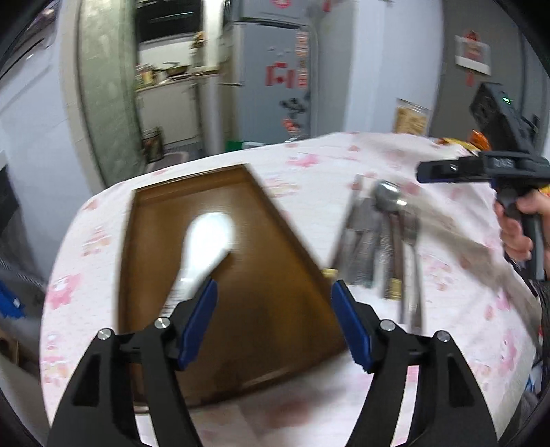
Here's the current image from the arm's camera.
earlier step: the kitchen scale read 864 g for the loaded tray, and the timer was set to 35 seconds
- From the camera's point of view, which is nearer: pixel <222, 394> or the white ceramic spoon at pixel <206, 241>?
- It looks like pixel <222, 394> is nearer.
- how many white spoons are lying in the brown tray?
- just one
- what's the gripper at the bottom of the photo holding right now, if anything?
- nothing, it's empty
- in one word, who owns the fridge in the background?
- unknown
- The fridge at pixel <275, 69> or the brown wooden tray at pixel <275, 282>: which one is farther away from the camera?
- The more distant is the fridge.
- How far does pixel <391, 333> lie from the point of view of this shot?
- Close to 66 mm.
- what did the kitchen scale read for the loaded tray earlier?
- 864 g
